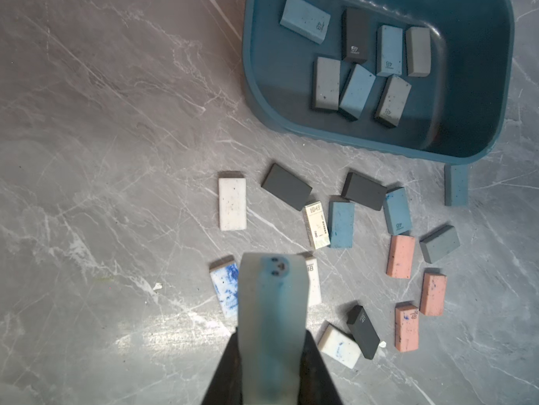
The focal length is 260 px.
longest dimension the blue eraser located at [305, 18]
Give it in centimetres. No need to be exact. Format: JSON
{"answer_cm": 4}
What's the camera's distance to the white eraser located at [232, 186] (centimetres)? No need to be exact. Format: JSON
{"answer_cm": 24}
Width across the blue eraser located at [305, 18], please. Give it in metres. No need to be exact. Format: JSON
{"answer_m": 0.03}
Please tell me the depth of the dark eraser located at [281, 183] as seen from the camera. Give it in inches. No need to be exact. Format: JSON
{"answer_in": 10}
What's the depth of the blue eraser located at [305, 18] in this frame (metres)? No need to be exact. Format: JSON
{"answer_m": 0.24}
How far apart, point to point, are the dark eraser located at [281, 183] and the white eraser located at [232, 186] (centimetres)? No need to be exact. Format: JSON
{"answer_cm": 5}
